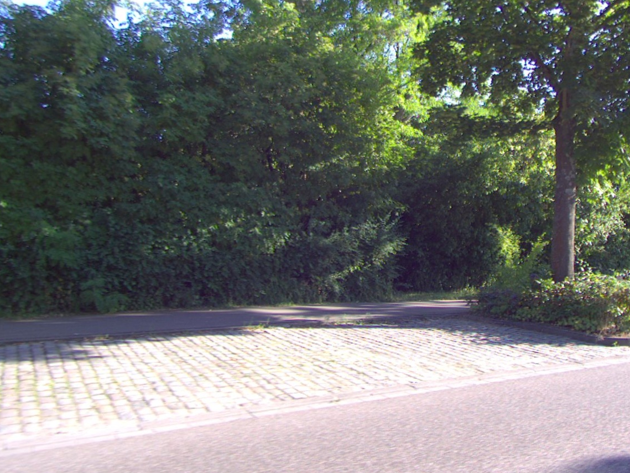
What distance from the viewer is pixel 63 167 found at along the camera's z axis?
35.5 feet

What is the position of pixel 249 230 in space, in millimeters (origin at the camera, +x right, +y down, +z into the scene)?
(-1478, -124, 12487)

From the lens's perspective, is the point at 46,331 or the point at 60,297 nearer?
the point at 46,331

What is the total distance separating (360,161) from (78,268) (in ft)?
24.1

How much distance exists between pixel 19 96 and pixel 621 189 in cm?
2075

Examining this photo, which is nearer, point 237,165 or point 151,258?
point 151,258

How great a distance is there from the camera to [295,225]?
14.8m

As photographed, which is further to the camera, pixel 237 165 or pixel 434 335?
pixel 237 165

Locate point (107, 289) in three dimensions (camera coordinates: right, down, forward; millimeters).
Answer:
(-4316, 1072, 11511)

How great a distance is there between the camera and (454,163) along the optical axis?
702 inches

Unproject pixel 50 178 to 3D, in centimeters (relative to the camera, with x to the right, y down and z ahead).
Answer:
(-510, -107, 1072)

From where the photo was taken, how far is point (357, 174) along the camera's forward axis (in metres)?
15.1

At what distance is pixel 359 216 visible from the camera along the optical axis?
48.9 feet

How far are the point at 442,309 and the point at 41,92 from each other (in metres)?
9.70

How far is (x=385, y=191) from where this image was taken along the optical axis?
1549 cm

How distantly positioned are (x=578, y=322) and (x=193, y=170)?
28.0 feet

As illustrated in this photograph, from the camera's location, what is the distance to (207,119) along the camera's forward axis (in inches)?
508

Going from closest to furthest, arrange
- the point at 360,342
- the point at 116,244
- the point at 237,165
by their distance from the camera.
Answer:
the point at 360,342
the point at 116,244
the point at 237,165

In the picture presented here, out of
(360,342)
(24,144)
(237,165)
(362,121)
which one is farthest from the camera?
(362,121)

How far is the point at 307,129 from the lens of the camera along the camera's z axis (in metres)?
13.1

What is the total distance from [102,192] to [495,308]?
861cm

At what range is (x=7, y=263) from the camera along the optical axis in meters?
10.6

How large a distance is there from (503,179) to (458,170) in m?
1.48
